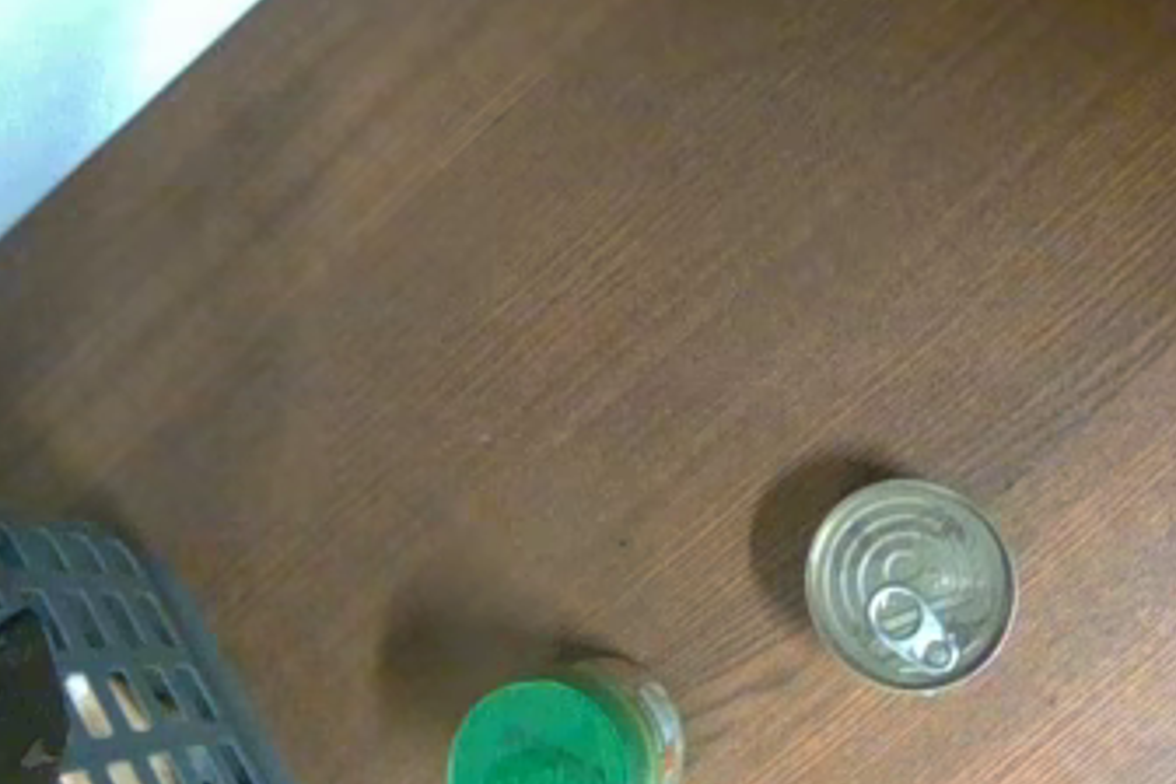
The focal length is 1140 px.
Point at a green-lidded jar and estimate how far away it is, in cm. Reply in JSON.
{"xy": [568, 757], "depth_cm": 37.9}
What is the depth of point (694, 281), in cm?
49.7
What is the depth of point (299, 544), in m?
0.51
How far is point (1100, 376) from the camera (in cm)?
44.7
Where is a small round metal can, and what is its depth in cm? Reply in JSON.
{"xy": [911, 568], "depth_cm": 41.8}
